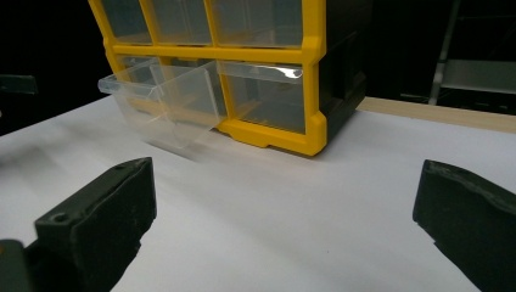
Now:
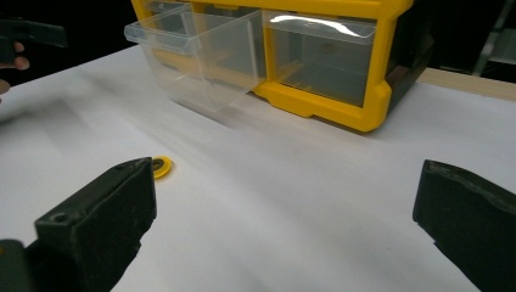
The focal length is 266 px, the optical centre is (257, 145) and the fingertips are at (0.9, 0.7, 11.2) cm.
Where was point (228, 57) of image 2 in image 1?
[195, 100]
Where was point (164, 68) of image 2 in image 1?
[138, 113]
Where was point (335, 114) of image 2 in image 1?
[285, 143]
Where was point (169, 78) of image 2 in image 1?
[141, 122]
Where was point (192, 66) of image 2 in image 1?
[160, 110]
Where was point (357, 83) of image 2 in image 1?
[301, 115]
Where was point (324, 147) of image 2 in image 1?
[277, 172]
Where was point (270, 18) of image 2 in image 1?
[224, 67]
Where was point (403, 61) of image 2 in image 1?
[337, 94]
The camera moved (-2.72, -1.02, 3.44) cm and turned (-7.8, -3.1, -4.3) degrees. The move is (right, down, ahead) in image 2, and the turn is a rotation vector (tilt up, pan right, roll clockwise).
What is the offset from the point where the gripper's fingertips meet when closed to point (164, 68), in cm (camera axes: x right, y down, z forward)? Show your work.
In image 1: (138, 113)
Lens distortion: small, but the shift is too small to rely on once the turn is undone
Depth by eye ≈ 29.6 cm
Right of the camera = (x - centre x) * depth / focal length = (164 - 257) * 29.6 / 266 = -10.3 cm
Down from the camera = (y - centre y) * depth / focal length = (68 - 145) * 29.6 / 266 = -8.6 cm
Offset = (right, down, depth) - fingertips = (-10.3, -8.6, 29.6) - (0.9, 0.7, 11.2) = (-11.2, -9.3, 18.4) cm
Between the fingers? no
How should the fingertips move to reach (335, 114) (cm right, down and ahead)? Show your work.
In image 1: (285, 143)
Lens distortion: small
Corrected for the turn = (285, 143) rotated by (7.8, 3.1, 4.3) degrees = (301, 109)
Parallax in x = 301 - 335 = -34 px
Pixels from centre = 301 - 257 = 44 px
Depth = (focal length * move right - pixels from centre * move ahead) / parallax = (266 * (-2.72) - 44 * 3.44) / (-34) = (-723.52 - 151.36) / (-34) = -874.88 / (-34) = 25.7 cm
Right of the camera = (x - centre x) * depth / focal length = (335 - 257) * 25.7 / 266 = 7.5 cm
Down from the camera = (y - centre y) * depth / focal length = (114 - 145) * 25.7 / 266 = -3.0 cm
Offset = (right, down, depth) - fingertips = (7.5, -3.0, 25.7) - (0.9, 0.7, 11.2) = (6.6, -3.7, 14.5) cm
Between the fingers? no
